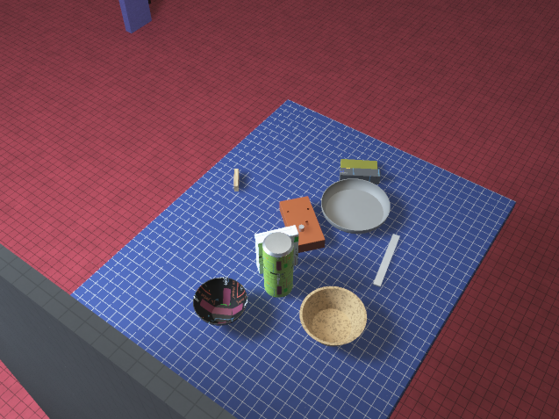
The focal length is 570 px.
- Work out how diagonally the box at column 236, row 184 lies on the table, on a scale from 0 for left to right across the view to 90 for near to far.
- 88°.
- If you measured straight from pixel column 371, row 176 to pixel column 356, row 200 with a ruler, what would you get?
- 66mm.
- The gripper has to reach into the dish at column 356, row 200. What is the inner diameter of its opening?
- 137mm.
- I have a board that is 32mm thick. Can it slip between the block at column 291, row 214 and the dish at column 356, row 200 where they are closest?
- Nope.
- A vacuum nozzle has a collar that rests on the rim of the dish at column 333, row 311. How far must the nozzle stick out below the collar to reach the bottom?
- 39mm.
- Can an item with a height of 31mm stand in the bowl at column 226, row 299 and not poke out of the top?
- Yep.
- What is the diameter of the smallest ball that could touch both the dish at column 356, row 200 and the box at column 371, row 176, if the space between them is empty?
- 13mm.
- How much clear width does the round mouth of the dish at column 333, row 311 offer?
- 105mm.
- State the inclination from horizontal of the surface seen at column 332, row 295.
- 65°.
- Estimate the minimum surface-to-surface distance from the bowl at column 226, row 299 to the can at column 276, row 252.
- 42mm.
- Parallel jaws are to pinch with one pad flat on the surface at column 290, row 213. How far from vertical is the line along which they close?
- 1°.
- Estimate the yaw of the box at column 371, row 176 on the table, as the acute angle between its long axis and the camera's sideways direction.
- 4°.
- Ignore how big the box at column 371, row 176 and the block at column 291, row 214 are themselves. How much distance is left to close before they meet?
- 93mm.
